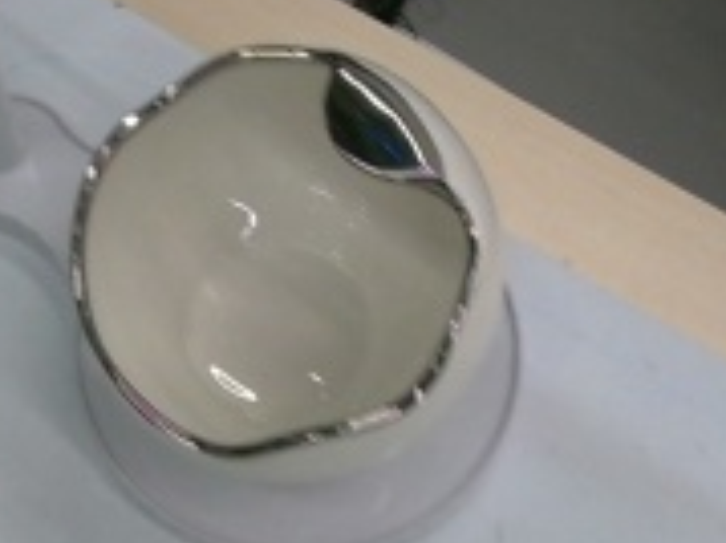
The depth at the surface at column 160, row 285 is three hundred thirteen millimetres.
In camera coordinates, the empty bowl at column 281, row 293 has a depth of three hundred thirty-three millimetres.
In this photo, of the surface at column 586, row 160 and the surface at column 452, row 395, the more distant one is the surface at column 586, row 160.
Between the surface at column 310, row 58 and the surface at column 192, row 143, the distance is fifty-three millimetres.
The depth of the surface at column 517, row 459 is three hundred thirty-two millimetres.
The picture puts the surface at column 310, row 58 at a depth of two hundred sixty-seven millimetres.
